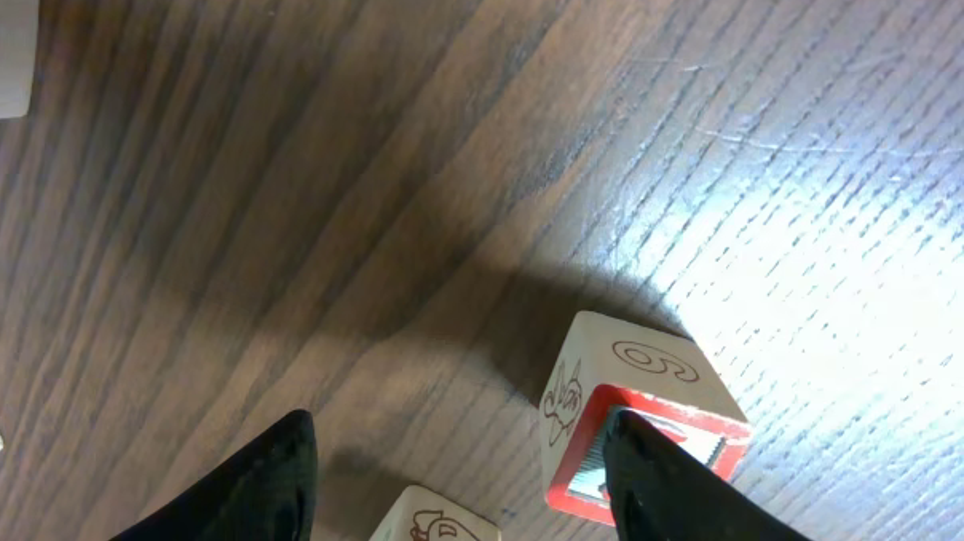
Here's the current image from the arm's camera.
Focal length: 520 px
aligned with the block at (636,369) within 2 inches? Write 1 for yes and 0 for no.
1

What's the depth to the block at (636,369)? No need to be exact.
Looks like 4 inches.

